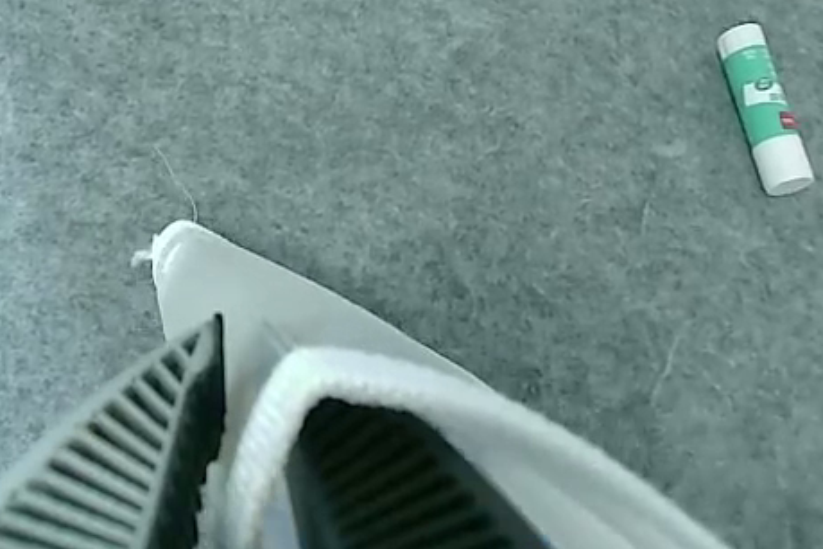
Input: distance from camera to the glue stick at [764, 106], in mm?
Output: 402
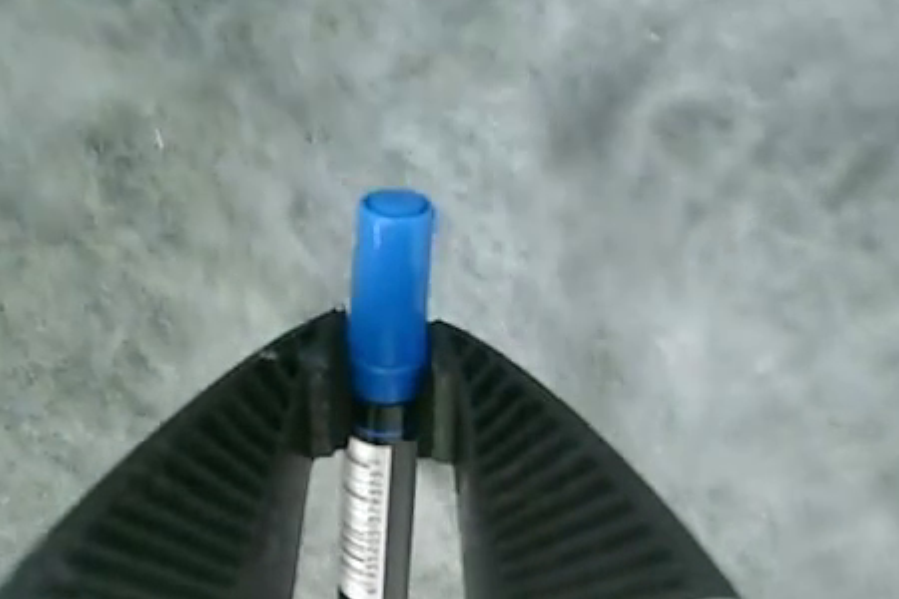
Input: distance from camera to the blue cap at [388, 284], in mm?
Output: 124
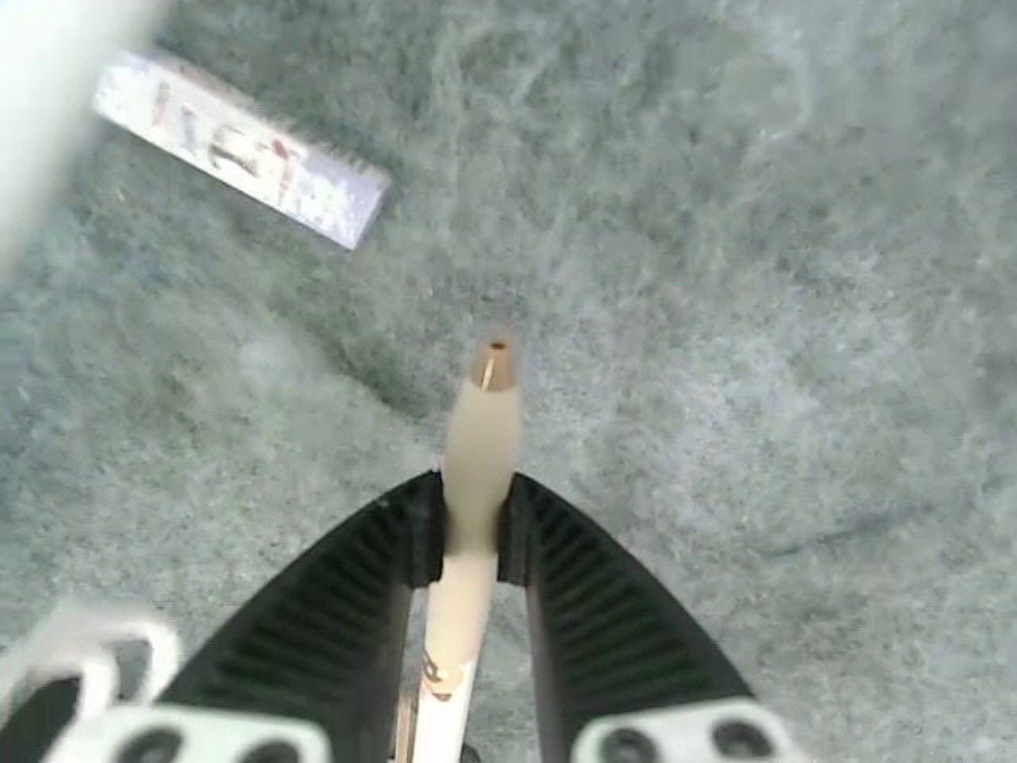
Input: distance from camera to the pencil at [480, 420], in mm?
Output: 117
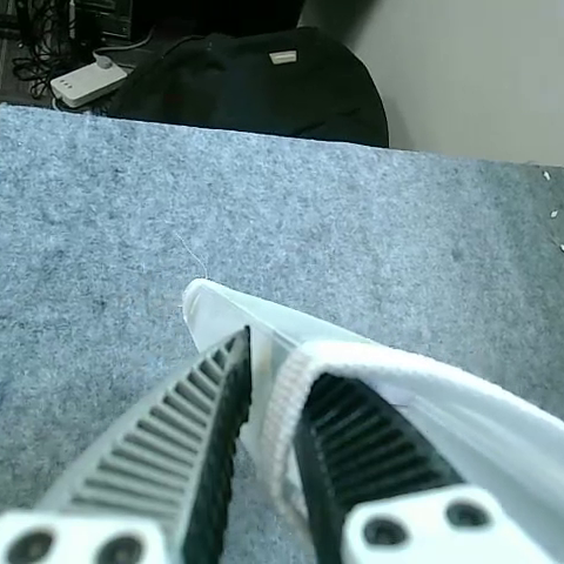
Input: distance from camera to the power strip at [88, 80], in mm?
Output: 1457
